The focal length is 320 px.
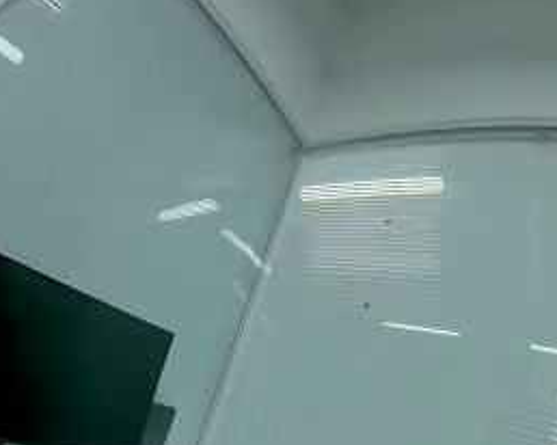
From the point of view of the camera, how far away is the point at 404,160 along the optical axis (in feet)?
4.78

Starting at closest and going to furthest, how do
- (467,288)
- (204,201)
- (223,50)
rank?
(467,288) → (204,201) → (223,50)

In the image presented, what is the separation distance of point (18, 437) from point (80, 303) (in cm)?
31.8

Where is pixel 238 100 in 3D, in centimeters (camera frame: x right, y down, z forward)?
(-15.7, -51.6, 141.2)

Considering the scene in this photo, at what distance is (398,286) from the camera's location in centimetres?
111.0

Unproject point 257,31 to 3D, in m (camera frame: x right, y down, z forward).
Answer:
(-0.078, -0.919, 1.573)

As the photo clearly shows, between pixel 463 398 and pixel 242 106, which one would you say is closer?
pixel 463 398

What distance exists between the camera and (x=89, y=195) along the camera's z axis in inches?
32.91

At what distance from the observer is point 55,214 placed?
747 mm

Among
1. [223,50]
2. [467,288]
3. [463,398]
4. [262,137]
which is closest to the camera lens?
[463,398]

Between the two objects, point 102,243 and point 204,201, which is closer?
point 102,243

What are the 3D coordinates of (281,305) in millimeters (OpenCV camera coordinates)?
(17, 328, 1283)

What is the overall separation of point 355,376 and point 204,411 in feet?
1.98

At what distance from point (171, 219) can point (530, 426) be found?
1.24m

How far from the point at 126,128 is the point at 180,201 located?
292 millimetres

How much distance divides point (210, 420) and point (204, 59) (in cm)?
140.7

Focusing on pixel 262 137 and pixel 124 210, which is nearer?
pixel 124 210

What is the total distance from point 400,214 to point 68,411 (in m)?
1.27

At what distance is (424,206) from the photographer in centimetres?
126.5

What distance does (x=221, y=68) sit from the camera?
4.399 feet

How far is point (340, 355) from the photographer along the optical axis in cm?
104.3

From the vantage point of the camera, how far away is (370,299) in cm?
112.7

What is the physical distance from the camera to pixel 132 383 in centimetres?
66.8
